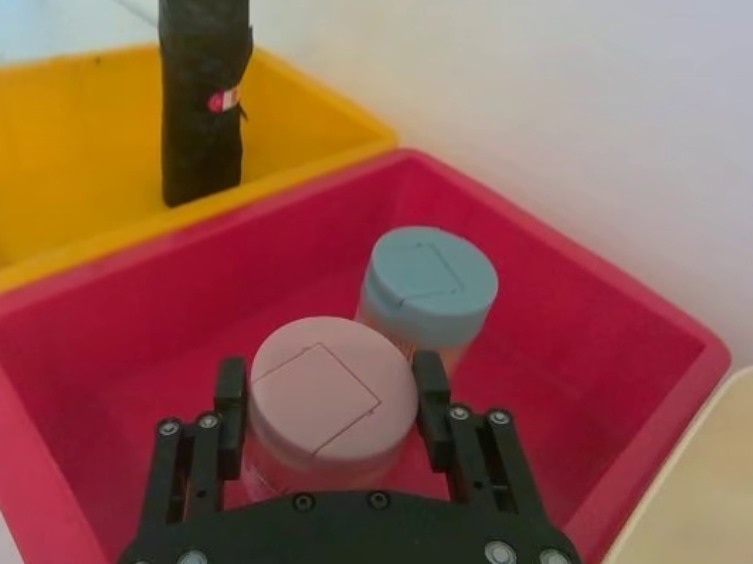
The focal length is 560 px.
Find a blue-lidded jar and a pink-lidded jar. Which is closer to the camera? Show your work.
Blue-lidded jar: at (431, 285), depth ≈ 20.6 cm
Pink-lidded jar: at (333, 390), depth ≈ 16.0 cm
Compare the depths: 16.0 < 20.6
Answer: pink-lidded jar
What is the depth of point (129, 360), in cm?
24.1
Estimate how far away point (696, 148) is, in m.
0.263
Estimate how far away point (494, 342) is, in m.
0.298
